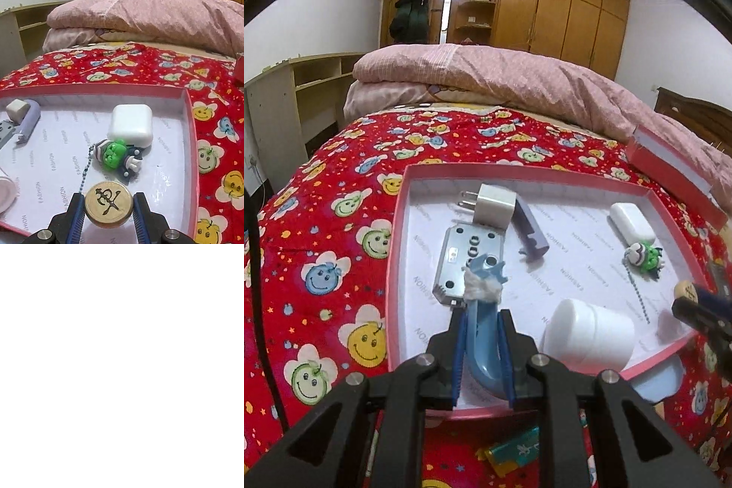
[request] I need to know which of the spot at pixel (170,63) and the spot at pixel (183,125) is farther from the camera.
[reply] the spot at pixel (170,63)
[request] Depth of the spot at pixel (76,161) from the viewer?
[reply] 7.0 inches
[request] Which object lies further away from the lens, the spot at pixel (237,240) or the spot at pixel (36,198)?
[reply] the spot at pixel (36,198)
[request] At what distance from the camera does the spot at pixel (83,228) appear?
[reply] 5.0 inches
